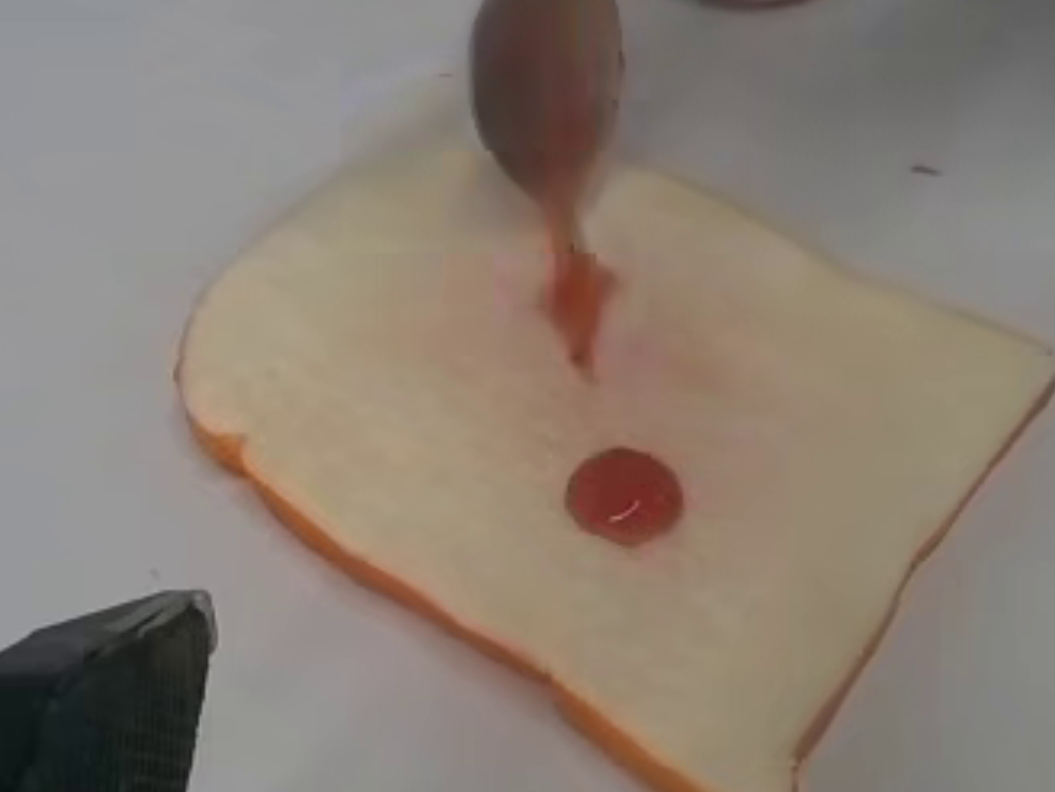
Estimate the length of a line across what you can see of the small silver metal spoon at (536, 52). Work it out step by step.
Real size ≈ 2.6 cm
Endpoints: (469, 52), (623, 52)
Size in the image = 623 - 469 = 154 px
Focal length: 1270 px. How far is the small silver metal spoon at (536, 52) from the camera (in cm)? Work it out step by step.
Distance = focal length × real size / size in the image = 1270 × 2.6 / 154 = 21.4 cm
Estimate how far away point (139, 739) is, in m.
0.085
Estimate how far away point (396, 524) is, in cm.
20.6
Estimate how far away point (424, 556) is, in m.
0.202
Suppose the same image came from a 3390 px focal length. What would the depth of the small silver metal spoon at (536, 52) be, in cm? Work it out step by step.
Distance = focal length × real size / size in the image = 3390 × 2.6 / 154 = 57.2 cm
